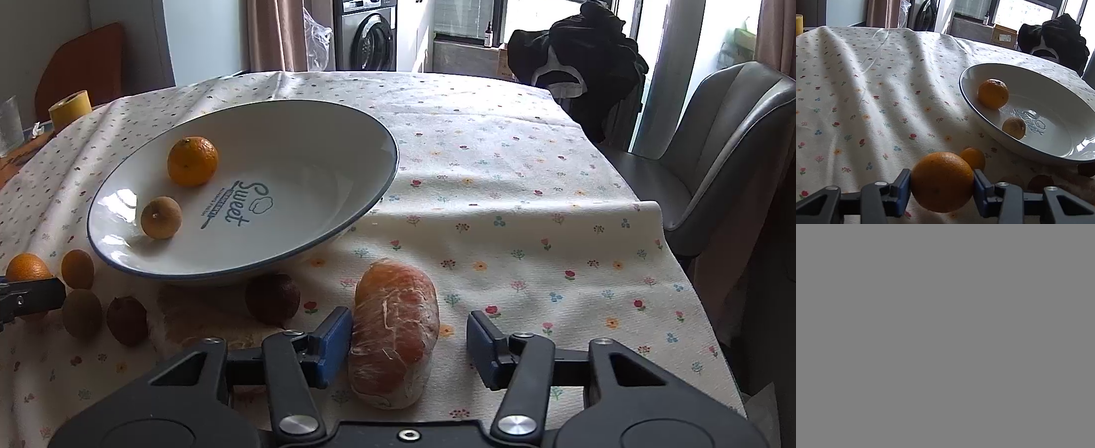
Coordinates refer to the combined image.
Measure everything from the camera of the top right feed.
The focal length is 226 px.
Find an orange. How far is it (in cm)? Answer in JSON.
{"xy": [942, 186], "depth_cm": 12.3}
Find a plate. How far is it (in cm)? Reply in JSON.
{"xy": [1087, 136], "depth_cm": 25.5}
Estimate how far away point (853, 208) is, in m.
0.089
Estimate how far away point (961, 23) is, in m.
2.720
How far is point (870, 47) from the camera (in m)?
0.398
